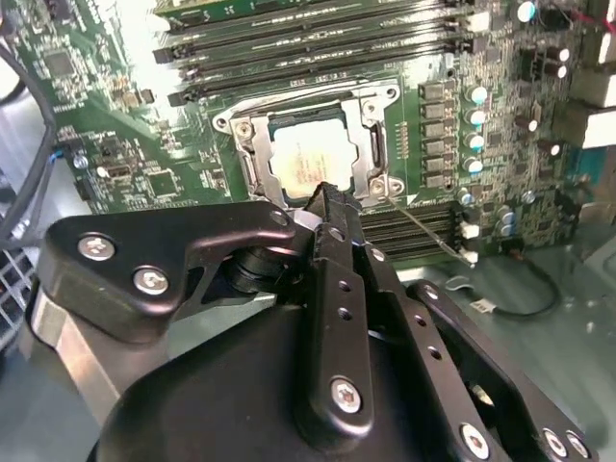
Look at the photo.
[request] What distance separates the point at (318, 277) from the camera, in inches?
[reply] About 3.6 inches.
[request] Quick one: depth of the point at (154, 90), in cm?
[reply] It's 20.3 centimetres away.
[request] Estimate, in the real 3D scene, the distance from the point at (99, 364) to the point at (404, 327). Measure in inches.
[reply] About 2.5 inches, straight-line.
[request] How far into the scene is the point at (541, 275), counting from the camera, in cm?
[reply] The point at (541, 275) sits about 23.1 centimetres away.
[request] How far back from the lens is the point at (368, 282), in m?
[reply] 0.111 metres from the camera.
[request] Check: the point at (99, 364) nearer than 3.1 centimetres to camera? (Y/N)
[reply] N.
